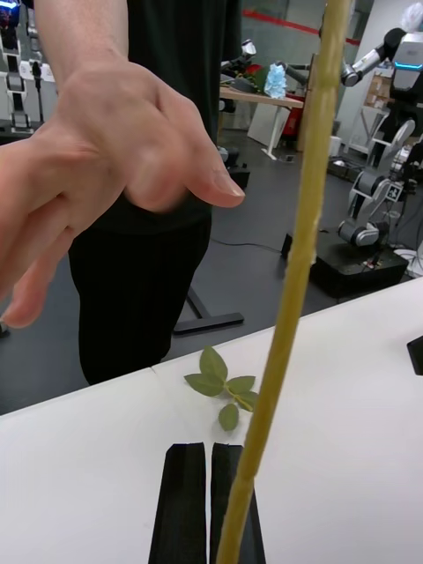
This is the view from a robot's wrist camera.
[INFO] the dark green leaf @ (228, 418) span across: 3 cm.
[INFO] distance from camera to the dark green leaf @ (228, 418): 46 cm.
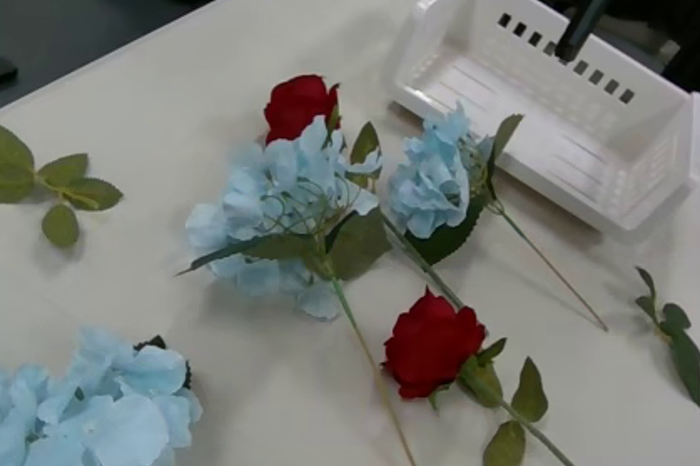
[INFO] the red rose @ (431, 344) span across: 6 cm.
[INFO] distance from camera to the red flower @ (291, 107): 63 cm.
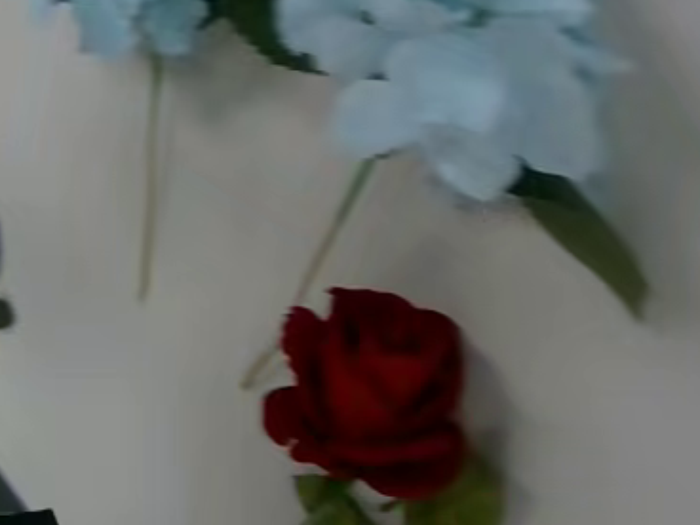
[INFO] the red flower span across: 7 cm.
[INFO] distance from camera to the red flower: 29 cm.
